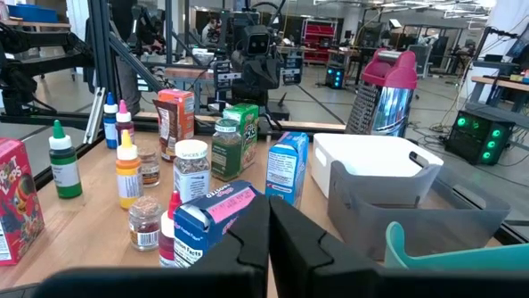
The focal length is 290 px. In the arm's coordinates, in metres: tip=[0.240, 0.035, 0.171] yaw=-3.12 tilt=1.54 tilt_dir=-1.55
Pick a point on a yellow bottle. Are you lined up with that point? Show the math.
Yellow bottle: pixel (128, 163)
Going straight down, the gripper lands: below the picture
Error right in the picture ≈ -0.167 m
Error up in the picture ≈ 0.278 m
Picture right, in the arm's axes = (cos(yaw), sin(yaw)) = (cos(-3.12), sin(-3.12)) = (-1.000, -0.022)
Picture up, in the arm's axes = (-sin(yaw), cos(yaw)) = (0.022, -1.000)
Move = error right · picture right + error up · picture up = -0.167 · (-1.000, -0.022) + 0.278 · (0.022, -1.000) = (0.173, -0.274) m
Goal = tip + move = (0.240, 0.035) + (0.173, -0.274) = (0.413, -0.239) m
Distance to move = √(0.173² + (-0.274)²) = 0.324 m
Lined up (within 0.02 m)? 0.324 ≥ 0.02, so no
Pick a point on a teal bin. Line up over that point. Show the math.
Teal bin: pixel (500, 258)
Going straight down, the gripper lands: below the picture
Error right in the picture ≈ 0.254 m
Error up in the picture ≈ 0.138 m
Picture right, in the arm's axes = (cos(yaw), sin(yaw)) = (cos(-3.12), sin(-3.12)) = (-1.000, -0.022)
Picture up, in the arm's axes = (-sin(yaw), cos(yaw)) = (0.022, -1.000)
Move = error right · picture right + error up · picture up = 0.254 · (-1.000, -0.022) + 0.138 · (0.022, -1.000) = (-0.251, -0.144) m
Goal = tip + move = (0.240, 0.035) + (-0.251, -0.144) = (-0.011, -0.109) m
Distance to move = √((-0.251)² + (-0.144)²) = 0.289 m
Lined up before moving (within 0.02 m)? 0.289 ≥ 0.02, so no
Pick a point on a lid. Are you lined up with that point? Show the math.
Lid: pixel (191, 148)
Going straight down, the gripper lands: below the picture
Error right in the picture ≈ -0.077 m
Error up in the picture ≈ 0.273 m
Picture right, in the arm's axes = (cos(yaw), sin(yaw)) = (cos(-3.12), sin(-3.12)) = (-1.000, -0.022)
Picture up, in the arm's axes = (-sin(yaw), cos(yaw)) = (0.022, -1.000)
Move = error right · picture right + error up · picture up = -0.077 · (-1.000, -0.022) + 0.273 · (0.022, -1.000) = (0.083, -0.271) m
Goal = tip + move = (0.240, 0.035) + (0.083, -0.271) = (0.323, -0.236) m
Distance to move = √(0.083² + (-0.271)²) = 0.283 m
Lined up (within 0.02 m)? 0.283 ≥ 0.02, so no
